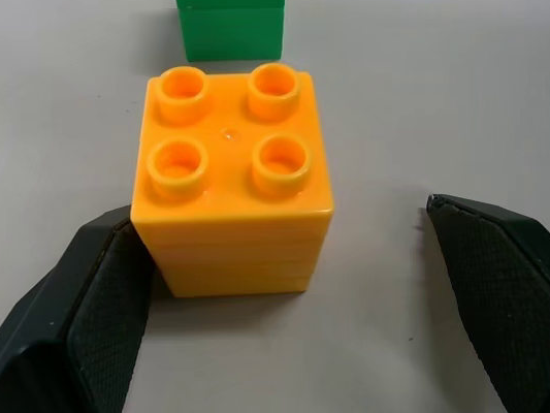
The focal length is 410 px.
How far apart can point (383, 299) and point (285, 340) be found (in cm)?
2.3

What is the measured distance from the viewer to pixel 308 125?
0.07m

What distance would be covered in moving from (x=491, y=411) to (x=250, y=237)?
0.184ft

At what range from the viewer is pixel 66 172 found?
100mm

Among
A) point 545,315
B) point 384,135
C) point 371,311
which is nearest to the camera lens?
point 545,315

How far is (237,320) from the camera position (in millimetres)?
85

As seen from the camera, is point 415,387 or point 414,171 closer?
point 415,387

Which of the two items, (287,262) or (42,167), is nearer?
(287,262)

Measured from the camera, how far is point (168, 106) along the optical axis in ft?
0.23

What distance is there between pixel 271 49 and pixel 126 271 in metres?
0.08

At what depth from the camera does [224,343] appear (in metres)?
0.08

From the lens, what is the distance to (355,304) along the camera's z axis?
8.7 cm

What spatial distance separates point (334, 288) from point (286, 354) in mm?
17

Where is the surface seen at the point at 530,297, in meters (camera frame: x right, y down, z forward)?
(0.040, 0.014, 0.065)

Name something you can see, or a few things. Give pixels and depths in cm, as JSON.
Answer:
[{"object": "green cube", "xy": [230, 1], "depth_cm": 10.8}, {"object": "yellow-orange cube", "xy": [232, 186], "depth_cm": 6.5}]

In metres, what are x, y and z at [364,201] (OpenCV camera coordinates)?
(0.022, -0.001, 0.100)

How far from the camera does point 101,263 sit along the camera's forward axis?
0.219 feet

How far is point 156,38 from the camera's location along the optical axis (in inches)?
4.91
